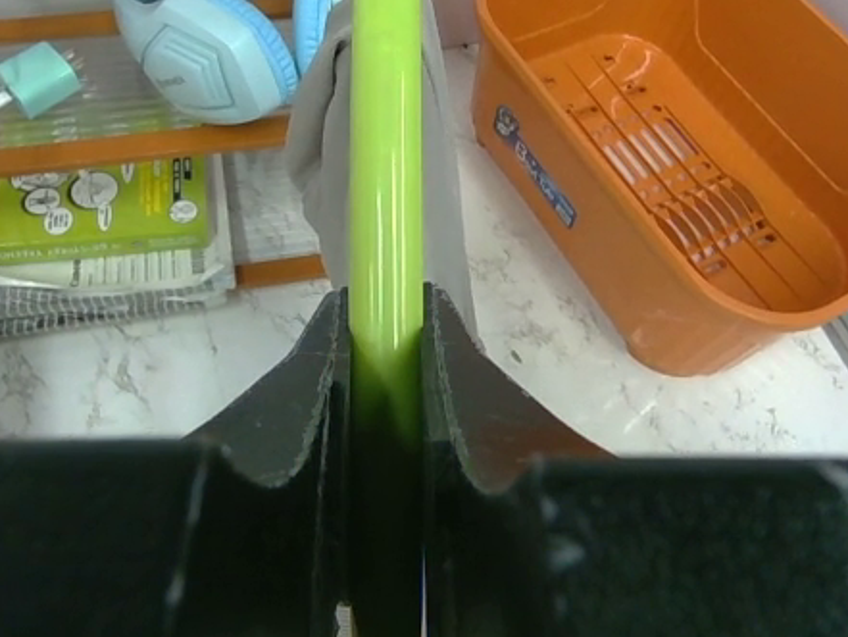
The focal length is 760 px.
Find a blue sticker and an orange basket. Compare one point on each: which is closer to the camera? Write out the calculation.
Blue sticker: at (506, 124), depth ~ 64.9 cm
Orange basket: at (737, 181), depth ~ 72.0 cm
Depths: 64.9 < 72.0
Closer to the camera: blue sticker
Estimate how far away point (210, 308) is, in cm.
63.3
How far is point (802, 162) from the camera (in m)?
0.69
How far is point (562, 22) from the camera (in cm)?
75.3
